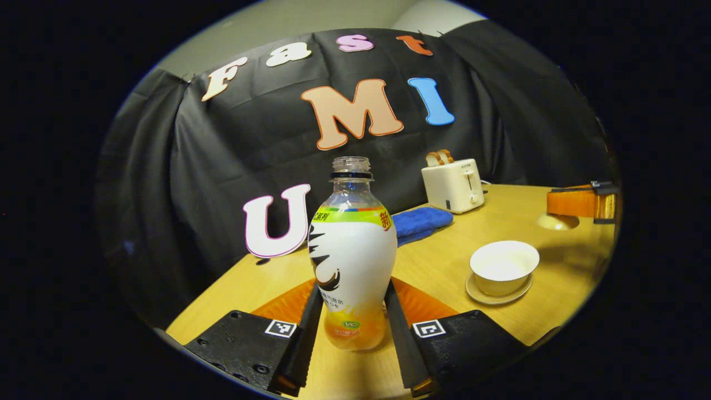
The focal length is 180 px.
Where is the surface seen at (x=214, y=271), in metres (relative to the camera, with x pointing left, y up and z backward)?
(0.620, -0.341, -0.551)

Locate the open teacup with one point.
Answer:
(503,266)

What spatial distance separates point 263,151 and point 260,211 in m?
0.26

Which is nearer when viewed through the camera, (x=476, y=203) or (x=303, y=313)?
(x=303, y=313)

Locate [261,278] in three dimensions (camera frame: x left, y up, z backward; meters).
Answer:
(0.231, -0.212, -0.363)

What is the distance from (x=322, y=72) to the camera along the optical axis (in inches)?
22.69

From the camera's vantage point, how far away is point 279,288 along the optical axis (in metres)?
0.31

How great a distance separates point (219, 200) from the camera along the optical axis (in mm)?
565

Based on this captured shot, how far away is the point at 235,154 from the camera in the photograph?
0.57 metres

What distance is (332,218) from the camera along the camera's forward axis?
0.320 feet

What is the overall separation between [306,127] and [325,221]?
63.7 centimetres

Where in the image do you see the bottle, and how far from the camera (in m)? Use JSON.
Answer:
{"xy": [351, 261], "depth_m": 0.091}

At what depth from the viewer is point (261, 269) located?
42.6 centimetres

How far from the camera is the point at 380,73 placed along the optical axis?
601 millimetres

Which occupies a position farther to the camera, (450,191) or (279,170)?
(279,170)

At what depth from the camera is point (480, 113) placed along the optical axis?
640mm

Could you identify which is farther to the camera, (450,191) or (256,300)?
(450,191)

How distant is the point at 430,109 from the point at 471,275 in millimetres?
771

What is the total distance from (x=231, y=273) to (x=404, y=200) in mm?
700
